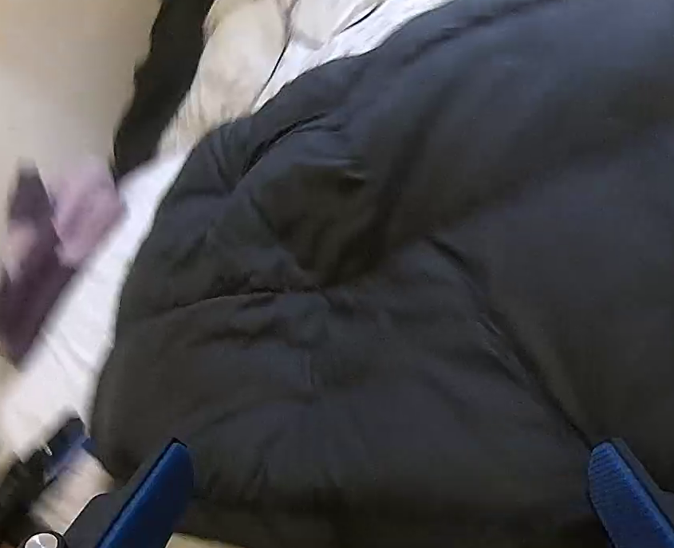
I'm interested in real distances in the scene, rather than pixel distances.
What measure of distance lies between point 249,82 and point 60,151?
49.2cm

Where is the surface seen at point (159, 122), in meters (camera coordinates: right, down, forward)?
(-0.402, -0.341, 1.019)

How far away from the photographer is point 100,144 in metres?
1.075

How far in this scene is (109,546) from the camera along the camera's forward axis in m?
0.075

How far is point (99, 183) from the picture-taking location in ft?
2.583

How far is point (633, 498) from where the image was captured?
0.271 feet

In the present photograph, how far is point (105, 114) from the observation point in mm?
1100

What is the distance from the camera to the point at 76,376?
620 mm

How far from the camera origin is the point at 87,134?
105.7cm

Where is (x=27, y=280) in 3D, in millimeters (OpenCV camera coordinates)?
(-497, 2, 676)

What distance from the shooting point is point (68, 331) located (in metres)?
0.681

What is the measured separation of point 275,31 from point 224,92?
0.161m

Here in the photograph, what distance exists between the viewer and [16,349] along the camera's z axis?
2.207 feet

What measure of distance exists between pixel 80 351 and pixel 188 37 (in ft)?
2.485

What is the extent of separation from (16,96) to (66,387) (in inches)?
30.62

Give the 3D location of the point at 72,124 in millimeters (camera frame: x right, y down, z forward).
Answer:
(-646, -369, 1035)
